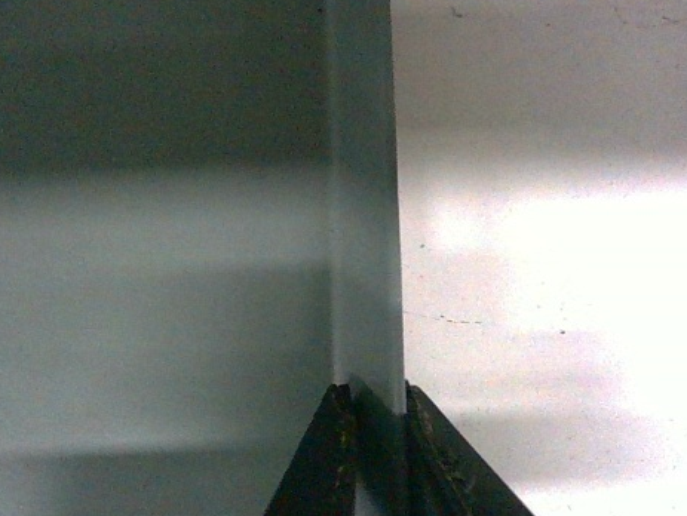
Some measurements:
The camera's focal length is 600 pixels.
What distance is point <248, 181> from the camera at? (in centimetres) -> 10.8
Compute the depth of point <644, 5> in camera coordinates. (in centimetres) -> 12.5
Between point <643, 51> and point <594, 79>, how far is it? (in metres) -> 0.011
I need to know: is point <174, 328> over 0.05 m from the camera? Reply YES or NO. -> YES.
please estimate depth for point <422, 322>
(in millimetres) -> 112
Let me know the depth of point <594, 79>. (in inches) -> 4.9
